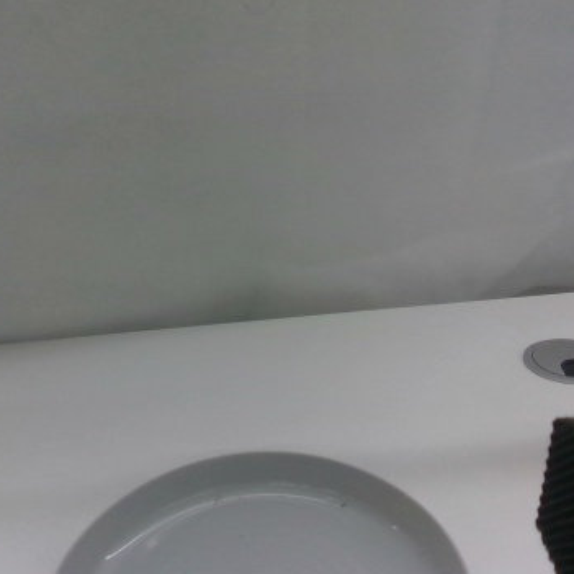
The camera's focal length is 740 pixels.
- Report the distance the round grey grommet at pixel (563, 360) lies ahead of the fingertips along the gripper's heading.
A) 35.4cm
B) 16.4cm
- A) 35.4cm
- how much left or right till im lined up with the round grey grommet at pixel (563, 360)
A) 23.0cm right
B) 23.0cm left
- A) 23.0cm right
